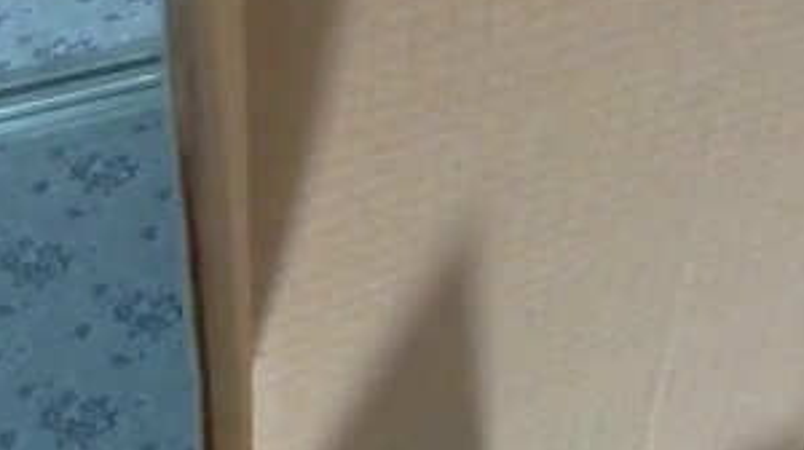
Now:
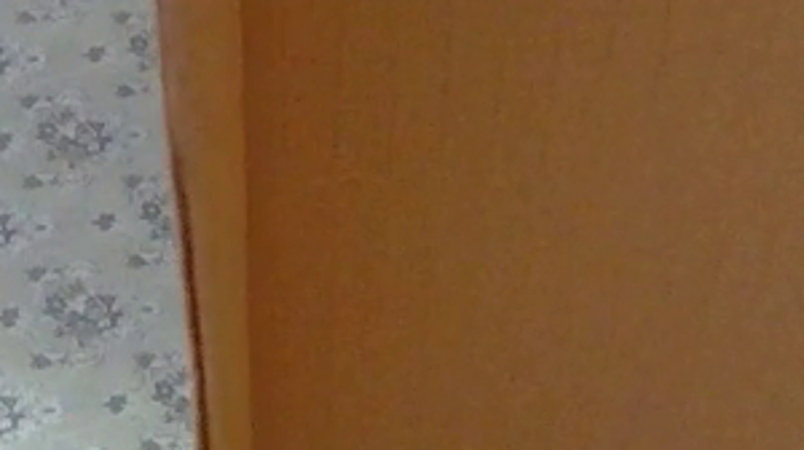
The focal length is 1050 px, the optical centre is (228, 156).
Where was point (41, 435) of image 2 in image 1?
out of view
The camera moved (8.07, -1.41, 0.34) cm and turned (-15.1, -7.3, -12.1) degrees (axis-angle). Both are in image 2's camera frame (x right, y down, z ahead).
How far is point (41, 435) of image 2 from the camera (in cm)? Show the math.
In image 1: out of view, so can't triangulate
Estimated depth ≈ 64.4 cm
